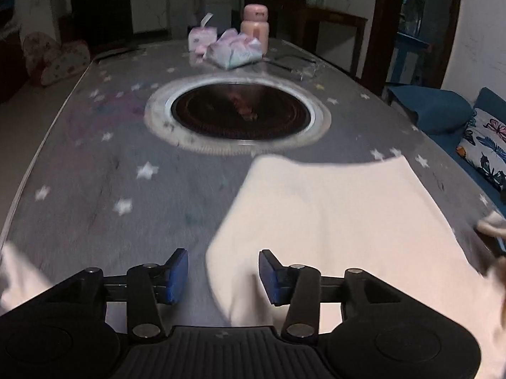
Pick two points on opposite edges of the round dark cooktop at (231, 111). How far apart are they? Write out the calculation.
True size ≈ 23.5 cm
Edges: (171, 109), (310, 114)
Size in pixels = √((310 - 171)² + (114 - 109)²) = 139 px
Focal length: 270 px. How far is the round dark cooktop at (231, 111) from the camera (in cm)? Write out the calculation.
Distance from the camera = focal length · true size / size in pixels = 270 · 23.5 / 139 = 45.6 cm
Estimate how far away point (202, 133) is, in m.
0.366
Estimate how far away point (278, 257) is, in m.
0.209
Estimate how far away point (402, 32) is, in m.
2.150
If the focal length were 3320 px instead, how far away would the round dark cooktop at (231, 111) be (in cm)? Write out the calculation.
Distance from the camera = focal length · true size / size in pixels = 3320 · 23.5 / 139 = 561.3 cm
